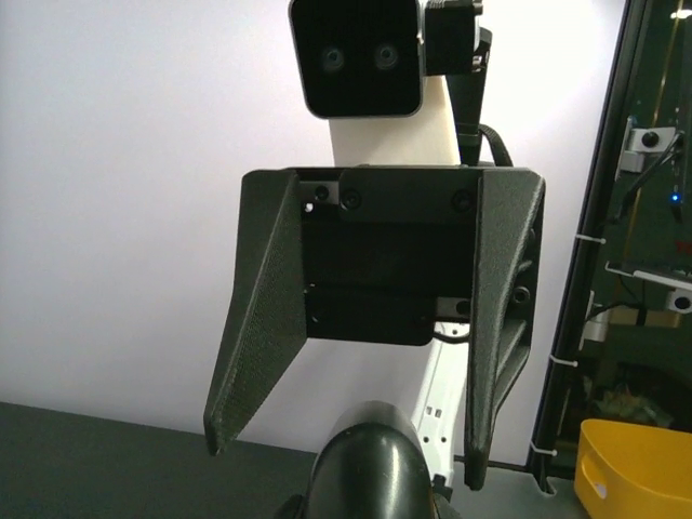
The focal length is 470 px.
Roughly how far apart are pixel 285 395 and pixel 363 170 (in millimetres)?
704

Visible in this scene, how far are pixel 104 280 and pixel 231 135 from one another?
0.329m

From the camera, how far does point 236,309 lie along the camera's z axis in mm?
142

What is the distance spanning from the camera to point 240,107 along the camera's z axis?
0.764 metres

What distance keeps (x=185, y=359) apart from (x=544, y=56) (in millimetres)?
767

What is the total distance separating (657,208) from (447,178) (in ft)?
2.321

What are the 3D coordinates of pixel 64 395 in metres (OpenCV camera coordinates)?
(-0.495, 0.239, 0.841)

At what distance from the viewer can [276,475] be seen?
2.311 feet

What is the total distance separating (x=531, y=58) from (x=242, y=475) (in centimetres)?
76.8

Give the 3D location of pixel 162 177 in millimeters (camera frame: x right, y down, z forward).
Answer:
(-300, -134, 786)

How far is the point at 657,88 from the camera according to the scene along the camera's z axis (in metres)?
0.693

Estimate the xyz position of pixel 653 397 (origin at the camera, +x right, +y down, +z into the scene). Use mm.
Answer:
(1510, 677, 2218)

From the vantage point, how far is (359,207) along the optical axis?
0.176 m

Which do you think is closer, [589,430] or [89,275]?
[589,430]

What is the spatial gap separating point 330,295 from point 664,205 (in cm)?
72.8

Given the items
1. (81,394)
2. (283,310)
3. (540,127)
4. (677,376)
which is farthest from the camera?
(677,376)

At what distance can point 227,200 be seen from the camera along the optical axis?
78.4cm

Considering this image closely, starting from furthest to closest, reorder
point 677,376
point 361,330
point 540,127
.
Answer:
point 677,376, point 540,127, point 361,330

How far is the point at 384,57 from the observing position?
0.518 feet

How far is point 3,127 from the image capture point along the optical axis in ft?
2.591

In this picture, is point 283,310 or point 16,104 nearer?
point 283,310

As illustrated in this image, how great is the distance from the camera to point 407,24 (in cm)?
15.0

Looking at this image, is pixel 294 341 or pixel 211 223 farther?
pixel 211 223
